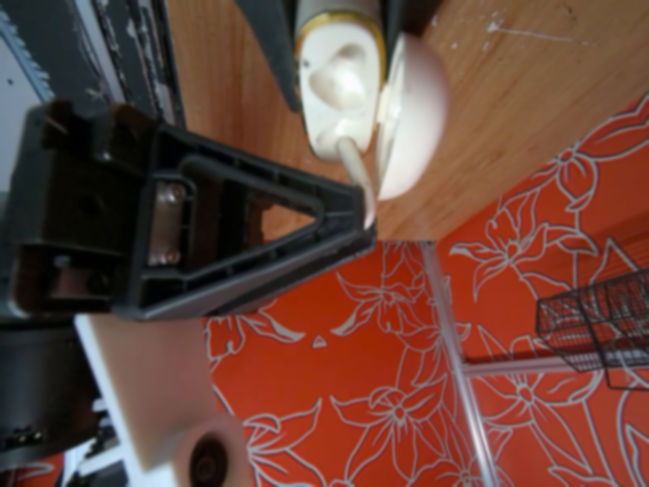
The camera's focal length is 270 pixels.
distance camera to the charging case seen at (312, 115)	75 millimetres
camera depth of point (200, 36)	292 millimetres
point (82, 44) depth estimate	290 millimetres
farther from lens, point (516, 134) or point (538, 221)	Point (538, 221)
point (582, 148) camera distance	529 millimetres
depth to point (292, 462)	616 millimetres
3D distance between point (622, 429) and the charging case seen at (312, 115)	752 millimetres
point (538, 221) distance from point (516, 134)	245 millimetres
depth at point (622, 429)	450 millimetres
